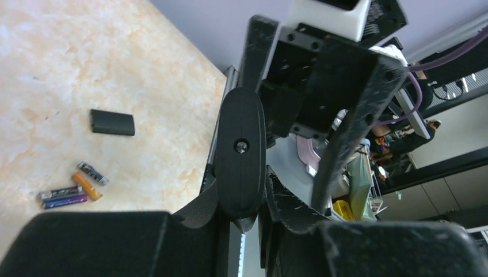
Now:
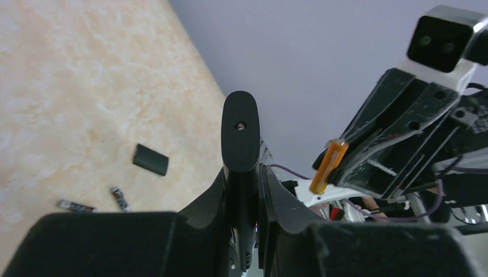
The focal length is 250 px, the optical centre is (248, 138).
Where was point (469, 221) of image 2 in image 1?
[451, 97]
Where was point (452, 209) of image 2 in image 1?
[435, 90]
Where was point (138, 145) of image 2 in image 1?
[92, 111]
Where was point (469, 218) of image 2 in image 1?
[451, 93]
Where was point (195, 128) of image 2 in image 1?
[154, 75]
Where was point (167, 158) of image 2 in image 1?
[131, 116]
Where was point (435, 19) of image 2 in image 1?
moved
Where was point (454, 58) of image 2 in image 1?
out of view
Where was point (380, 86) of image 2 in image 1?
moved
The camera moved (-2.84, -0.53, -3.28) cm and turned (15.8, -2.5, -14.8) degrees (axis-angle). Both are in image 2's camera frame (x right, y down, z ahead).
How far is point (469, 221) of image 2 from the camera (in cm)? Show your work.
In image 1: (451, 97)
Lens distortion: small
With the camera's turn undone = (451, 97) rotated by (-15.8, 2.5, 14.8) degrees = (469, 224)
Shift in y = 224 − 221 = 3 px, too small to triangulate
Depth by eye ≈ 79.3 cm
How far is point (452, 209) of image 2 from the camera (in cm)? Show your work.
In image 1: (435, 90)
Lens distortion: small
With the camera's turn undone = (435, 90) rotated by (-15.8, 2.5, 14.8) degrees = (452, 211)
Shift in y = 211 − 209 = 2 px, too small to triangulate
Depth by eye ≈ 81.7 cm
